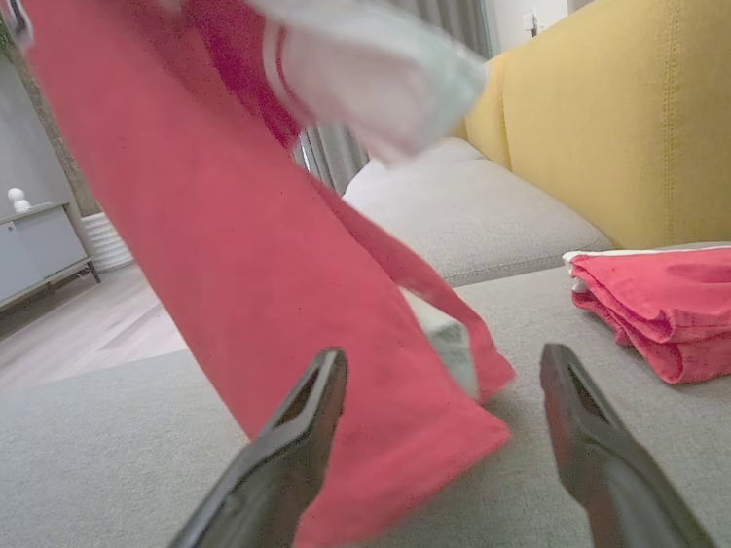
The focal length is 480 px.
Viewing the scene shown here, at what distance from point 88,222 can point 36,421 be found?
3.122m

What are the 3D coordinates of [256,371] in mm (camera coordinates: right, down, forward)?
(-43, 39, 196)

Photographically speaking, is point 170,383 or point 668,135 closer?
point 170,383

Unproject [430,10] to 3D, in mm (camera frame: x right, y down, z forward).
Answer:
(454, -1799, 3415)

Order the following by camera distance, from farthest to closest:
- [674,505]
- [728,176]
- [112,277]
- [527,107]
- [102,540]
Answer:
[112,277] > [527,107] > [728,176] > [102,540] > [674,505]

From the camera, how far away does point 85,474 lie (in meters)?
0.337

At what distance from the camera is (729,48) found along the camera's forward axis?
50.5 centimetres

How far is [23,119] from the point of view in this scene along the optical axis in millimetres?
3296

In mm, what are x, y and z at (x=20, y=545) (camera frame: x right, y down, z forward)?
(-201, 158, 287)

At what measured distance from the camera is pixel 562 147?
0.944 m

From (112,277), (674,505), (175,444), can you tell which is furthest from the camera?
(112,277)

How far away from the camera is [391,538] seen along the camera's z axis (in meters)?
0.217

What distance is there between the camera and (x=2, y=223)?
252.5 cm

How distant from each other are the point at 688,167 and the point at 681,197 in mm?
36

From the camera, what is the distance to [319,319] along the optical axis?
0.195m

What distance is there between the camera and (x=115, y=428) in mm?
387

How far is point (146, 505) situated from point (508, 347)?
25.3 centimetres

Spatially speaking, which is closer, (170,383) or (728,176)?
(170,383)

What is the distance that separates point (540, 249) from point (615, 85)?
0.247 meters

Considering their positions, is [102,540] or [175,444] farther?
[175,444]

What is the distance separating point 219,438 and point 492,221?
0.568 m

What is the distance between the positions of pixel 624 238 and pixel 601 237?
0.041 m

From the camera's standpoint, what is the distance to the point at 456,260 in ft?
2.229
